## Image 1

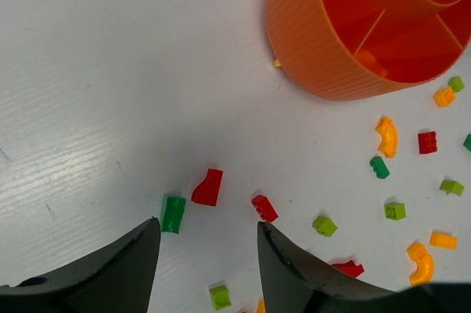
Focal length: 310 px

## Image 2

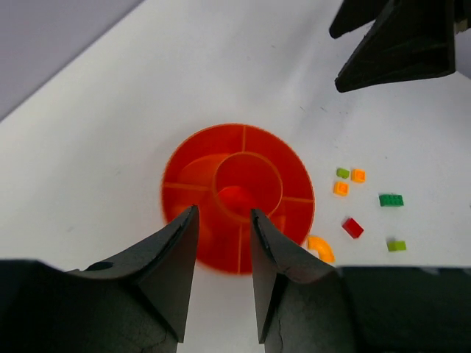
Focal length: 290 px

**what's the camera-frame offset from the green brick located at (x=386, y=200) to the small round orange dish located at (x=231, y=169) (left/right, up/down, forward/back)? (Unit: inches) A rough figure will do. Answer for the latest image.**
left: 9, then up: 2, then back: 5

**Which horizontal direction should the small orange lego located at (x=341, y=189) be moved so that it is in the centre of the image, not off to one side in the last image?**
left

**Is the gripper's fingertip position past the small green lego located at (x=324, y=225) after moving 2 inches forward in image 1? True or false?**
False

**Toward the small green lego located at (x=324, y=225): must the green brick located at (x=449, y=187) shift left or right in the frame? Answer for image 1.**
left

